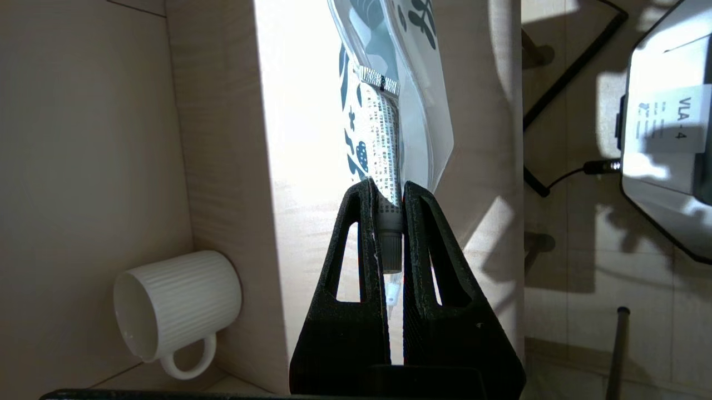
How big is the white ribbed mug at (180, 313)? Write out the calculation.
Actual size ≈ 12.8 cm
Edges: (167, 260), (197, 375)
Size in pixels = √((197 − 167)² + (375 − 260)²) = 119 px
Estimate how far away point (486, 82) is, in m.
0.236
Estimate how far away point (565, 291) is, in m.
0.909
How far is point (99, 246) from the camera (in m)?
0.365
